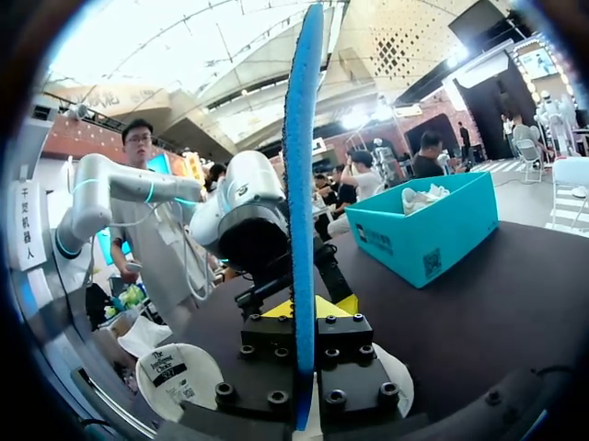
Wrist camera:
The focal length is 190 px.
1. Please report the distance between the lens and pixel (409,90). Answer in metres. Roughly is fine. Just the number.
4.6
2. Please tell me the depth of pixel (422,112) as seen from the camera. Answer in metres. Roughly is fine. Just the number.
4.7
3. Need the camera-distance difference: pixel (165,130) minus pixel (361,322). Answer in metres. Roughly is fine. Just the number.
4.1
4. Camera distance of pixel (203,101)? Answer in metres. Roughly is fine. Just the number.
4.3
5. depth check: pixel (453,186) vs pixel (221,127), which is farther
pixel (221,127)
